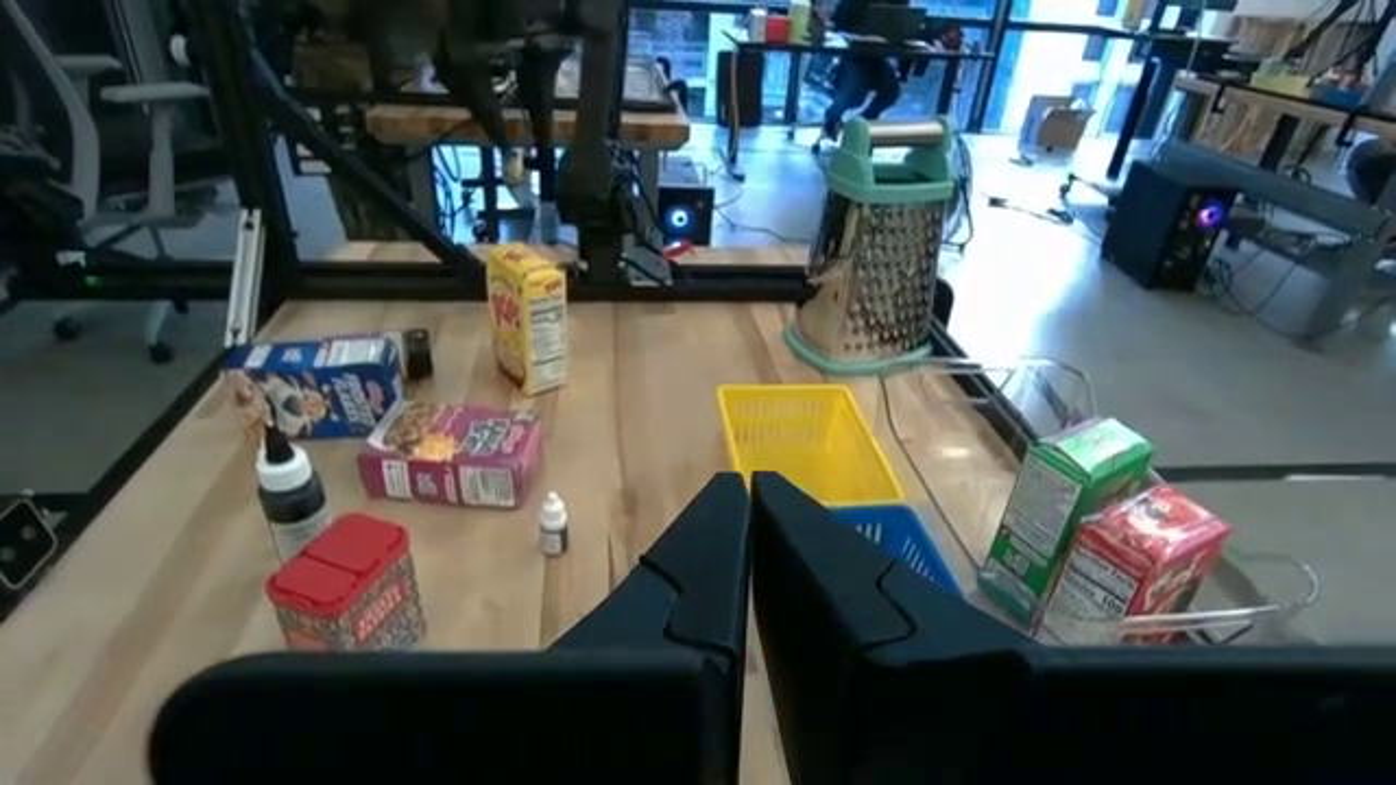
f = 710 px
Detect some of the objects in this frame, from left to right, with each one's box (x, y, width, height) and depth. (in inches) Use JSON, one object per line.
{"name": "blue snack box", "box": [225, 336, 179, 102], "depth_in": 22.1}
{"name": "black and white bottle", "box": [255, 425, 74, 138], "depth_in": 16.4}
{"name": "red spice container", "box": [266, 512, 159, 140], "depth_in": 14.2}
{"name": "purple snack box", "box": [358, 401, 183, 107], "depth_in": 20.3}
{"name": "yellow box", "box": [486, 244, 81, 151], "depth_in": 23.9}
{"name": "small white dropper bottle", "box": [539, 491, 28, 65], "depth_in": 18.9}
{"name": "yellow plastic basket", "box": [718, 384, 185, 122], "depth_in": 23.9}
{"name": "metal box grater", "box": [787, 120, 166, 253], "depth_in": 27.2}
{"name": "wire basket", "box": [879, 360, 441, 285], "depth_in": 26.2}
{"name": "green tea box", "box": [979, 419, 173, 207], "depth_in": 16.0}
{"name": "red tea box", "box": [1045, 486, 185, 159], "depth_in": 13.8}
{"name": "yellow box", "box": [1250, 72, 61, 26], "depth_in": 105.5}

